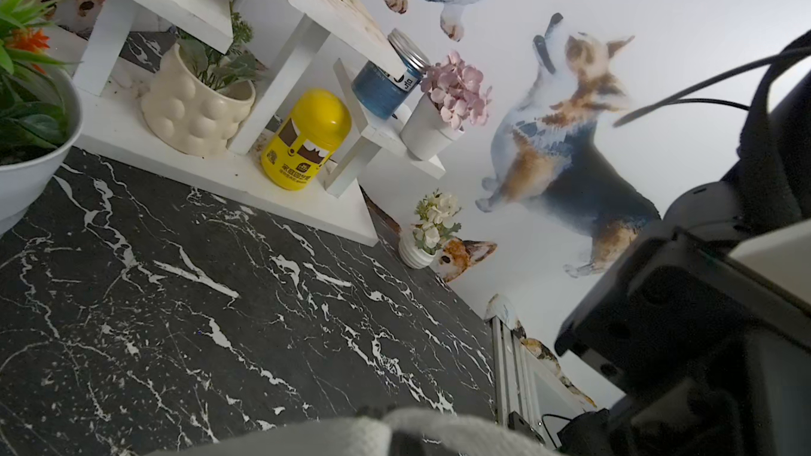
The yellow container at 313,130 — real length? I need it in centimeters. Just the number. 12.9
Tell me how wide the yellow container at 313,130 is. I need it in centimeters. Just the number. 6.6
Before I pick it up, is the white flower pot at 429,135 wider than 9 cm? no
